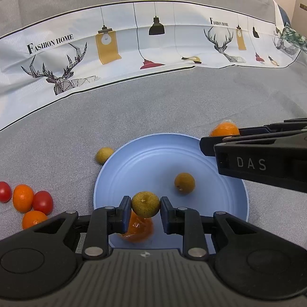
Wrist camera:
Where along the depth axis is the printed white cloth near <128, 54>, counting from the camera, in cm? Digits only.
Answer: 47.1
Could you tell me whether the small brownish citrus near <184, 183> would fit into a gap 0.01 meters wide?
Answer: No.
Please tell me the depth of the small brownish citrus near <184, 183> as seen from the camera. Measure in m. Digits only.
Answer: 0.223
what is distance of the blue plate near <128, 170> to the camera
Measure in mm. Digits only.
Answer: 248
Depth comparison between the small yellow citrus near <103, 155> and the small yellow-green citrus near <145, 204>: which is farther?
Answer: small yellow citrus
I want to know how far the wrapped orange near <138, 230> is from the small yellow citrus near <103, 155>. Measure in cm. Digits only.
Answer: 12.6
